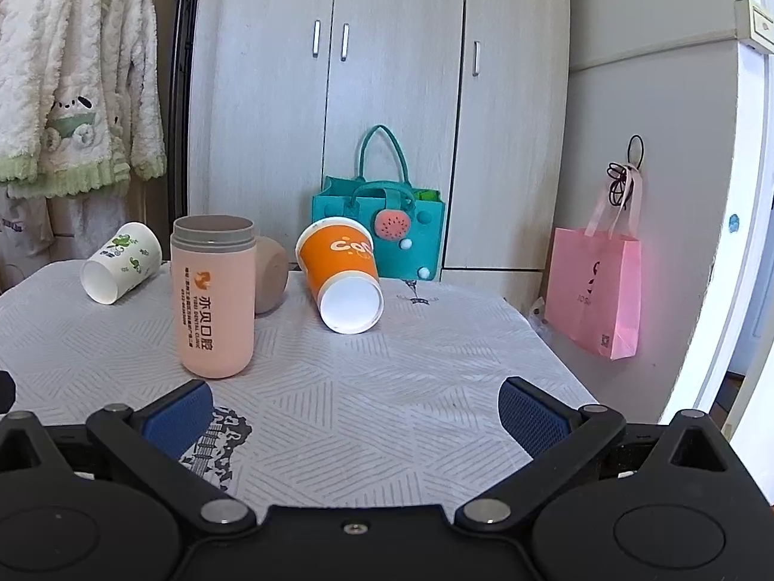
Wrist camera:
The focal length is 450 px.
Which is farther out, the pink bag at column 594, row 293 or the orange cup at column 345, row 275?
1: the orange cup
2: the pink bag
=> 2
The pink cup at column 214, row 296 vs the brown cup at column 269, row 275, which is nearer the lens?
1: the pink cup
2: the brown cup
=> 1
how far is it the brown cup at column 269, row 275 to the orange cup at column 345, row 275
1: 74 millimeters
2: 51 millimeters
3: 108 millimeters
=> 1
What is the real-world size of the pink cup at column 214, row 296 at its longest?
1: 220 millimeters
2: 399 millimeters
3: 122 millimeters
=> 3
Measure the straight-line distance from the pink cup at column 214, row 296 to the pink bag at column 594, row 293.
1: 600 millimeters
2: 400 millimeters
3: 900 millimeters
=> 3
